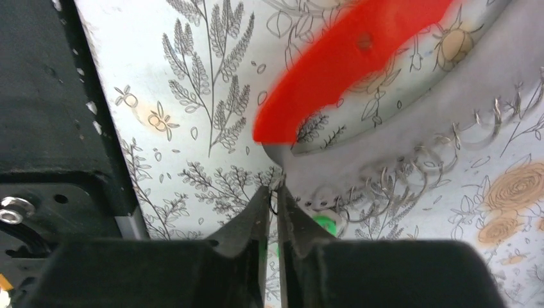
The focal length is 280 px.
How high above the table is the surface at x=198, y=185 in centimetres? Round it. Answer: 0
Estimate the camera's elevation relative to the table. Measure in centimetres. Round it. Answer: 12
